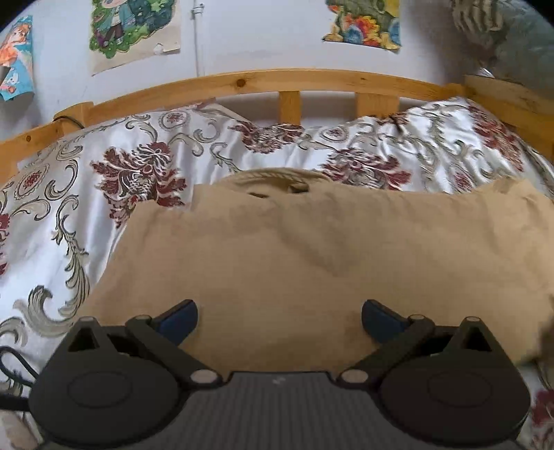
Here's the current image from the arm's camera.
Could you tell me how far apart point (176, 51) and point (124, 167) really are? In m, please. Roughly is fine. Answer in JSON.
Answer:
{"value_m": 0.39}
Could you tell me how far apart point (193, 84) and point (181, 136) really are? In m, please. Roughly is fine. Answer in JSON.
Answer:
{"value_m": 0.18}
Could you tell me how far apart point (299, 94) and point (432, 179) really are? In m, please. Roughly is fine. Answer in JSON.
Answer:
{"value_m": 0.35}
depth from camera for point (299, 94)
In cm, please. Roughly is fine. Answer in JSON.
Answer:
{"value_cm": 52}
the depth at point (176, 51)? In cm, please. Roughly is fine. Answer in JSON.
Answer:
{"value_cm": 46}
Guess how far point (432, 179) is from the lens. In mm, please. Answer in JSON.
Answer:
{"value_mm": 367}
